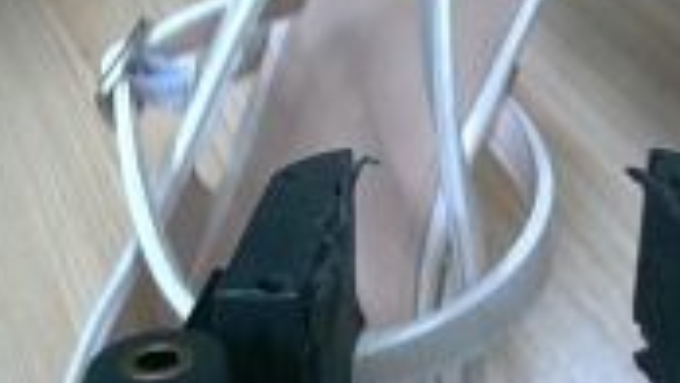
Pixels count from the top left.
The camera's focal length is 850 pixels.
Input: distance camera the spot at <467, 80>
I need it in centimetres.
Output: 14.7
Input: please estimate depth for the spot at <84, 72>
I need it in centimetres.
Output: 24.4
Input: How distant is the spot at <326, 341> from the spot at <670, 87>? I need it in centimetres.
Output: 15.4
